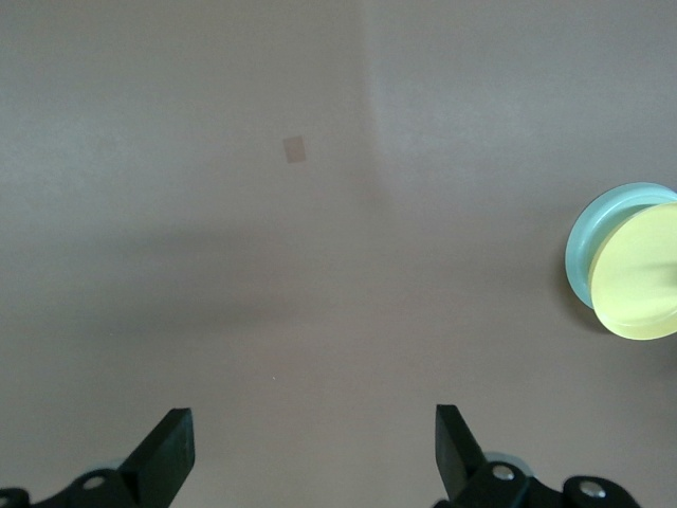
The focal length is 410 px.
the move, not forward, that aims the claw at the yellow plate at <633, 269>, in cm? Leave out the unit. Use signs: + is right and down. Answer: (+33.6, -2.5)
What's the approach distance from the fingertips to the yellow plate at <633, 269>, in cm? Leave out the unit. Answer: 29.4
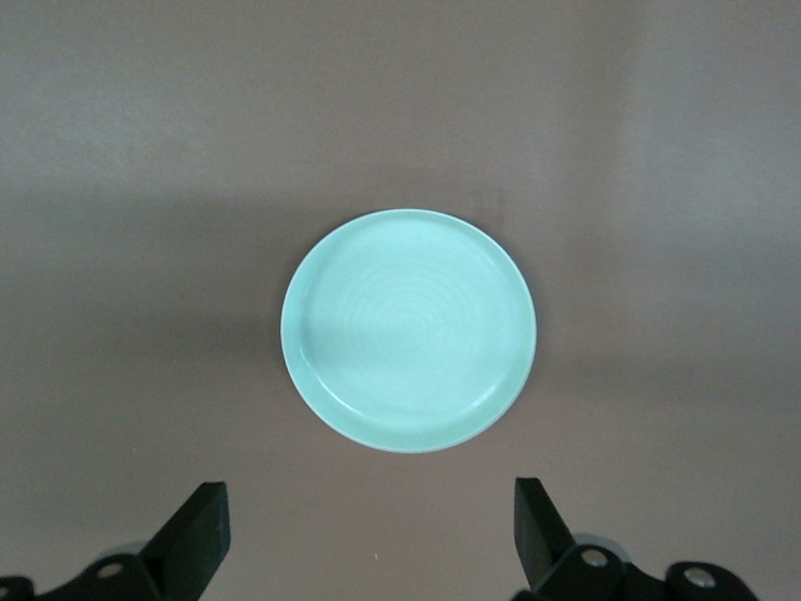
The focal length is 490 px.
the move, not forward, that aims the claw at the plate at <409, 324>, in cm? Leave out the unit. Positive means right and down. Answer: (+1.4, -3.0)
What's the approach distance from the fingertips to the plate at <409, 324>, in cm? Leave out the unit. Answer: 20.9
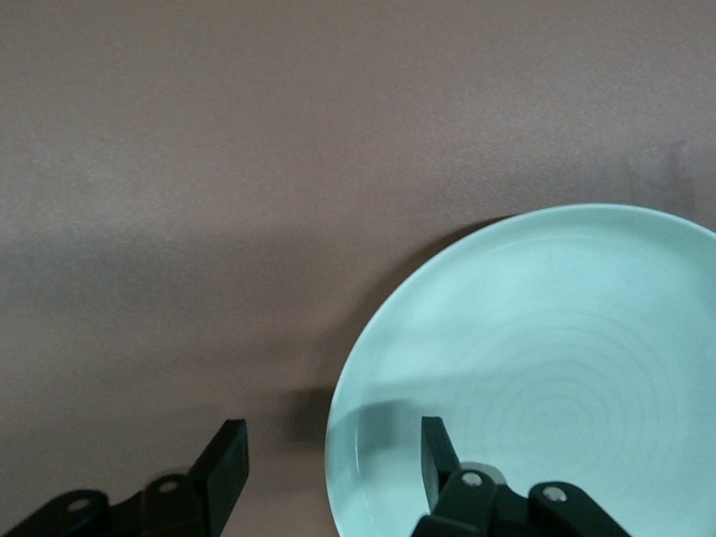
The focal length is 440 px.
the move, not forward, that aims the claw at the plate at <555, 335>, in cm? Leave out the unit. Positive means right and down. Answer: (+8.6, -3.8)
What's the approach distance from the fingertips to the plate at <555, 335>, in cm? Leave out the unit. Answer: 0.7
